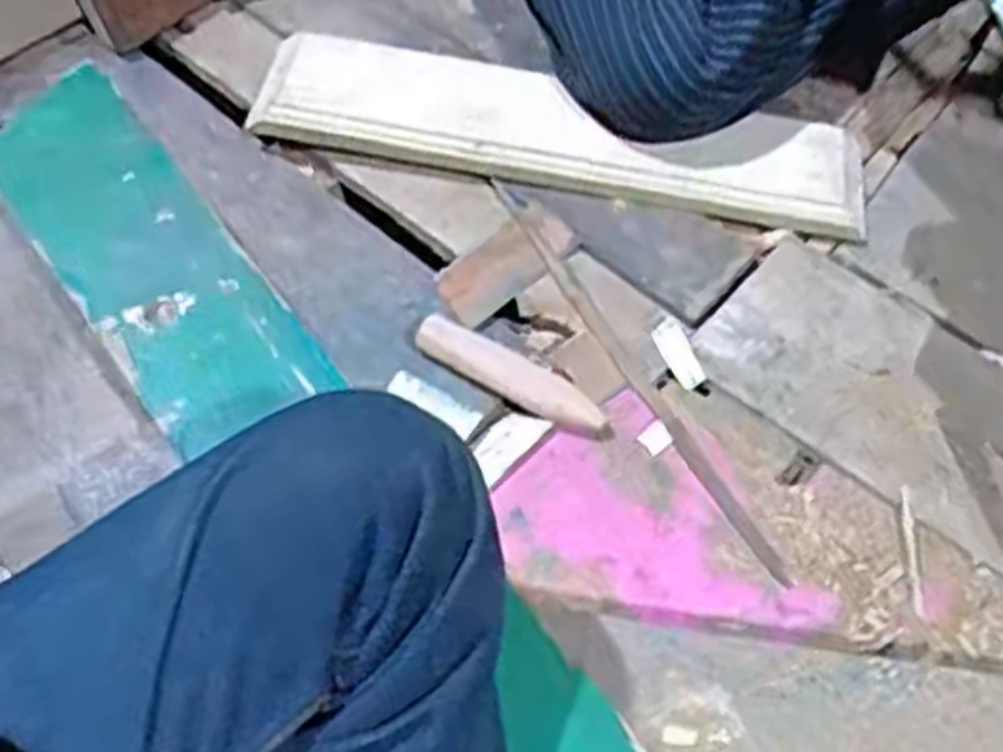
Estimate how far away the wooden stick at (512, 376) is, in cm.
70.3
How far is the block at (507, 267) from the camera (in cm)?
75.7
